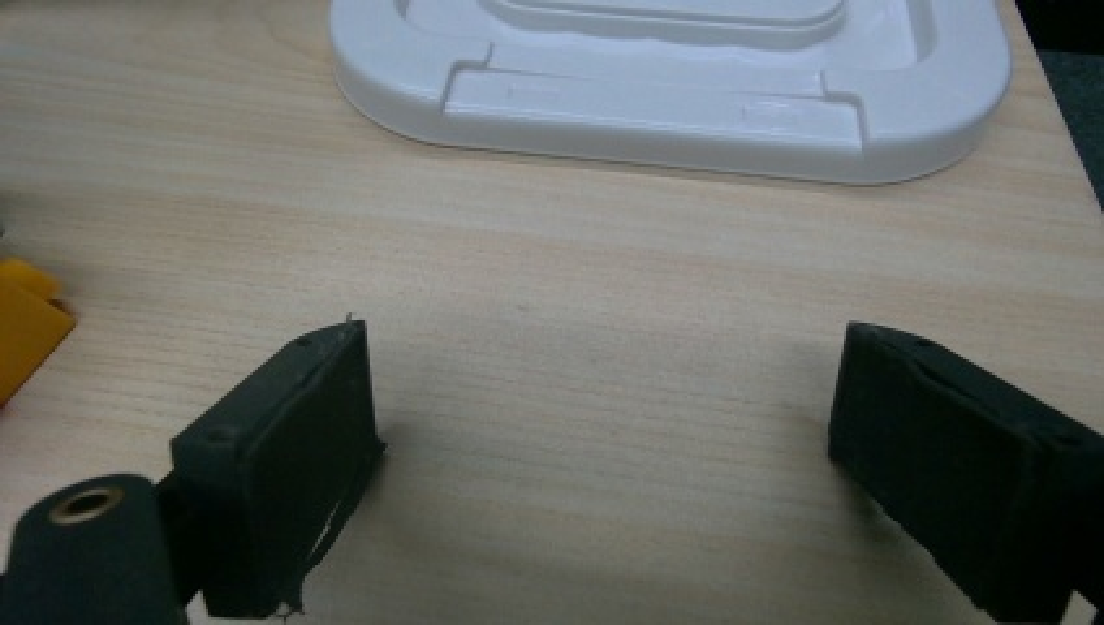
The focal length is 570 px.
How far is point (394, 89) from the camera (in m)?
0.128
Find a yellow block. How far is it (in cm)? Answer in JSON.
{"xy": [35, 324], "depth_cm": 10.4}
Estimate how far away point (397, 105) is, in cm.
12.9
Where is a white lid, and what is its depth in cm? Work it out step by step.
Position in the image: (821, 89)
Edge pixels: (345, 92), (1003, 92)
Apparent span = 1003 − 345 = 658 px
Physical span ≈ 15.1 cm
Depth = focal length × physical span / apparent span = 570 × 15.1 / 658 = 13.1 cm
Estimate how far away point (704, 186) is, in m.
0.129
